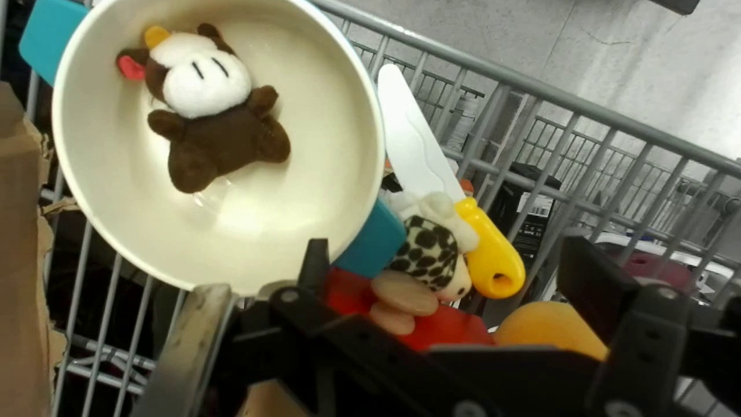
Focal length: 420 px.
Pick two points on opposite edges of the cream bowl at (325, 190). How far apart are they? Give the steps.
Actual size ≈ 12.7 cm
Edge pixels: (57, 147), (383, 147)
Apparent size = 383 - 57 = 326 px
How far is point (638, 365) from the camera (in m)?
0.082
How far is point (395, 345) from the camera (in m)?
0.088
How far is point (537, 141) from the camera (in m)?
0.802
